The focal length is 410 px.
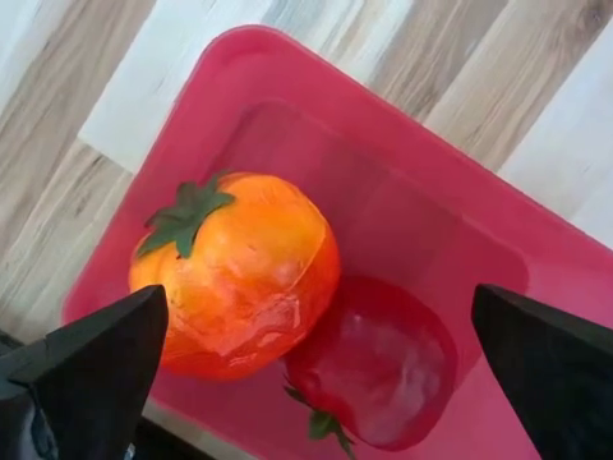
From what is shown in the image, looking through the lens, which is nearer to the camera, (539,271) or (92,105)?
(92,105)

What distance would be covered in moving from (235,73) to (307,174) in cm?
5.7

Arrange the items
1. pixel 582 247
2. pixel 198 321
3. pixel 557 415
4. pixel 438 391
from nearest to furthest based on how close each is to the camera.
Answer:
pixel 557 415
pixel 198 321
pixel 438 391
pixel 582 247

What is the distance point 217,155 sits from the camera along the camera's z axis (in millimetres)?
195

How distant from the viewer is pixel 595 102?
20.4 centimetres

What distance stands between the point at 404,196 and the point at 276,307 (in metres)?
0.104

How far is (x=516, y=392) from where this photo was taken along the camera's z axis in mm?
92

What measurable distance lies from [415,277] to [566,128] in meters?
0.101

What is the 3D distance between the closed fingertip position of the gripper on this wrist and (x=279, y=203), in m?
0.040

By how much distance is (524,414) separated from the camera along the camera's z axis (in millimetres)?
90

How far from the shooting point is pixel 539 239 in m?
0.212

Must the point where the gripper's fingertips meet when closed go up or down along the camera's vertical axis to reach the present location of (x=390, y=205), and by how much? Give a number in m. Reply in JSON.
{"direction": "up", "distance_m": 0.032}

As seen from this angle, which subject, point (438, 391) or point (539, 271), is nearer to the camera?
point (438, 391)

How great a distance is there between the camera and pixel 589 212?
0.212 m

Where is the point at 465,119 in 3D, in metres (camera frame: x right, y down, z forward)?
(0.075, -0.053, 0.201)

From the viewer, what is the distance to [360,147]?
200 mm

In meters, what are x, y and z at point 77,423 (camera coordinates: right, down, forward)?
(-0.038, 0.032, 0.066)

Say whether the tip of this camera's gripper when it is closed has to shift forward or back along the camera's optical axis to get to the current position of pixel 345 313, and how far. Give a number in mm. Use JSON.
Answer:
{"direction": "forward", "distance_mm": 47}

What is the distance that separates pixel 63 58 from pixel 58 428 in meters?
0.181

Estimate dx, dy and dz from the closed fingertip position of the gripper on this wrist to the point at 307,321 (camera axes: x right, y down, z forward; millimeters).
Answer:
(-4, 10, 27)

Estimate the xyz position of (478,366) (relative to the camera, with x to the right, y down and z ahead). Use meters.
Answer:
(0.090, 0.071, 0.221)

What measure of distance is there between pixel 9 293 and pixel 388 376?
188 millimetres

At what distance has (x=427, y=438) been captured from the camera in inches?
8.85

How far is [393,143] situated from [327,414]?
12.4 centimetres

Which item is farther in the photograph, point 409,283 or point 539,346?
point 409,283

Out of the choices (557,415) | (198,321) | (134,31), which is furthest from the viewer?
(134,31)

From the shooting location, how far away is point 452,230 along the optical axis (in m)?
0.209
